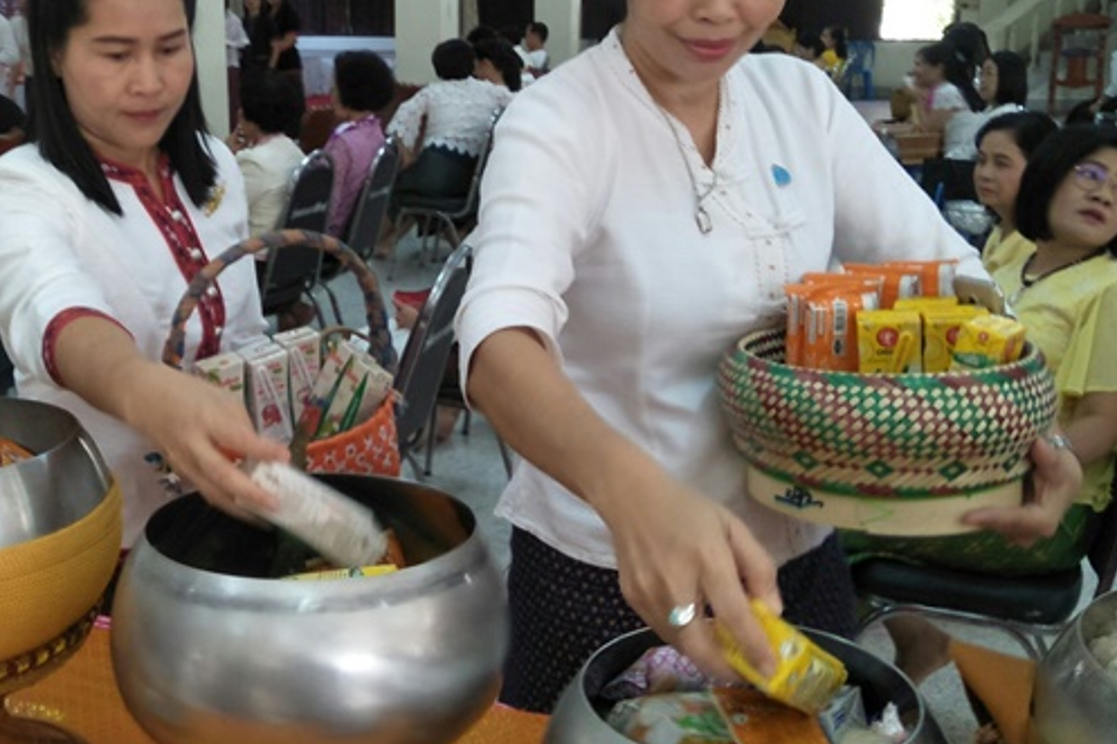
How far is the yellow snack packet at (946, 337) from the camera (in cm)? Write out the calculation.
Opposite edges: (920, 316), (991, 316)
Actual size ≈ 6.0 cm
Size in the image = 991 - 920 = 71 px
Focal length ≈ 1300 px
Distance = focal length · actual size / size in the image = 1300 · 6.0 / 71 = 109.9 cm
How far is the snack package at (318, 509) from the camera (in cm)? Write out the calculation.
Opposite edges: (251, 471), (384, 558)
Actual size ≈ 9.3 cm
Size in the image = √((384 - 251)² + (558 - 471)²) = 159 px
Distance = focal length · actual size / size in the image = 1300 · 9.3 / 159 = 76.0 cm
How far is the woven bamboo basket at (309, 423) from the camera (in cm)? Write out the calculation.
Opposite edges: (306, 230), (306, 470)
Actual size ≈ 18.1 cm
Size in the image = 470 - 230 = 240 px
Distance = focal length · actual size / size in the image = 1300 · 18.1 / 240 = 98.0 cm
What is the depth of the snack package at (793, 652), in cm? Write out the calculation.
Opposite edges: (719, 632), (824, 709)
Actual size ≈ 6.4 cm
Size in the image = √((824 - 719)² + (709 - 632)²) = 130 px
Distance = focal length · actual size / size in the image = 1300 · 6.4 / 130 = 64.0 cm
